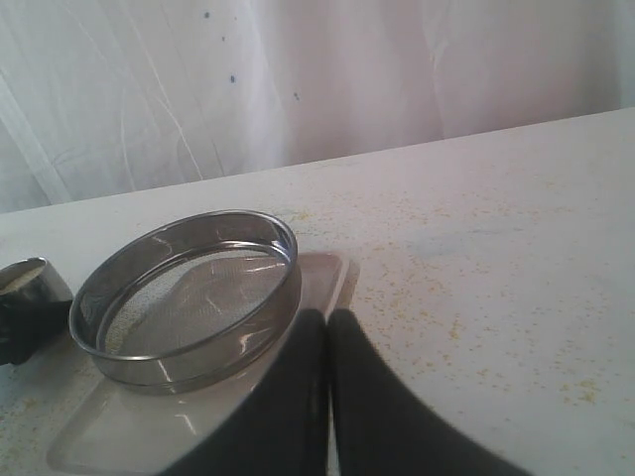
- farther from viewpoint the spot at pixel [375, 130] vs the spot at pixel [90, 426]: the spot at pixel [375, 130]
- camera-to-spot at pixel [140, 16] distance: 82.3cm
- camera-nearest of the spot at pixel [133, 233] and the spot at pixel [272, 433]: the spot at pixel [272, 433]
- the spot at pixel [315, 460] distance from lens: 6.3cm
